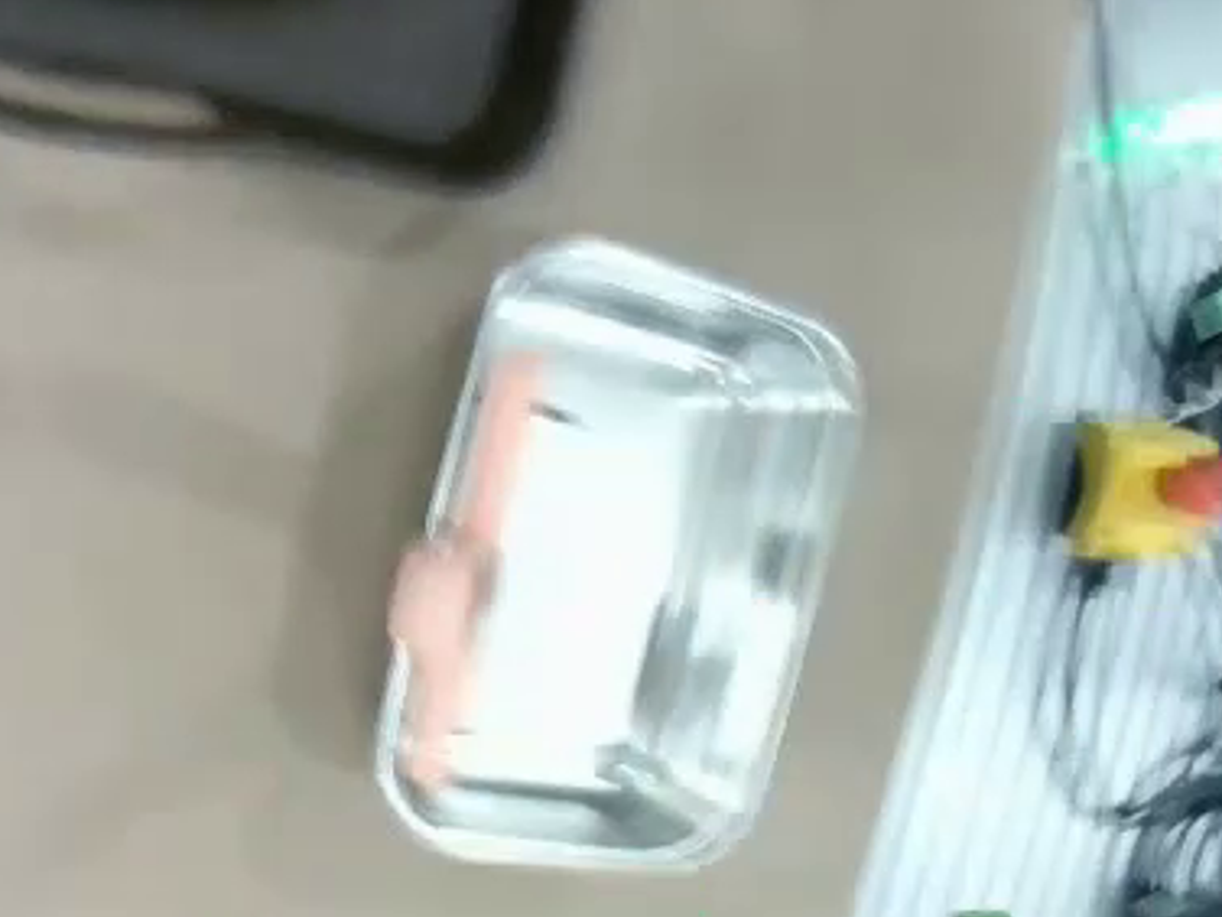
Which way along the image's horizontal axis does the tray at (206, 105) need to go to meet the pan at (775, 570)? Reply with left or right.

right

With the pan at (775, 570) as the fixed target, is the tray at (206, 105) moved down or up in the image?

down

